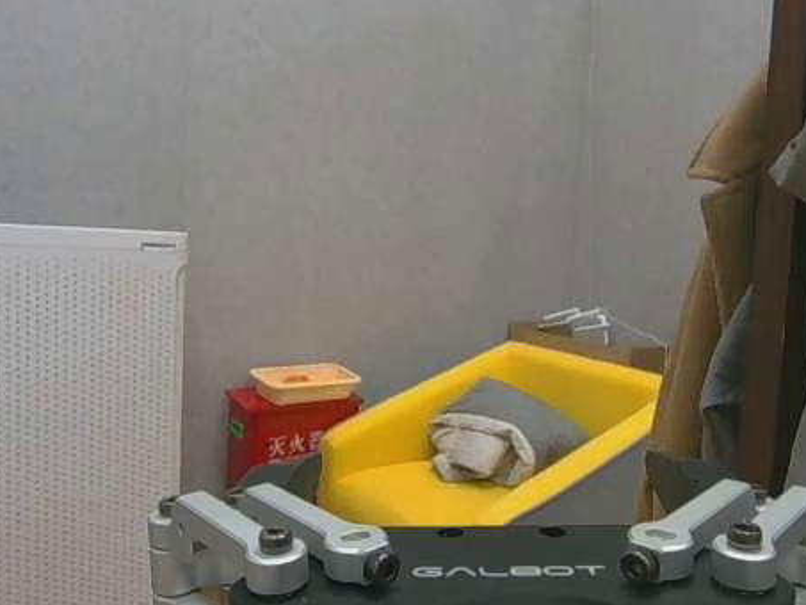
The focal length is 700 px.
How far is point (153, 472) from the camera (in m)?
1.612
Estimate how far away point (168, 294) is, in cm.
158.1
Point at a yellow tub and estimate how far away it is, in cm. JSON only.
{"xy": [378, 481], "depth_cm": 192.1}
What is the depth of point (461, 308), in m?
2.566
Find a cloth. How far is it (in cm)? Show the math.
Location: (500, 436)
Edge pixels: (438, 474), (544, 404)
Size in pixels = √((544 − 438)² + (474 − 404)²) = 127 px
Actual size ≈ 35.7 cm
Depth = focal length × actual size ÷ size in pixels = 700 × 35.7 ÷ 127 = 196.8 cm
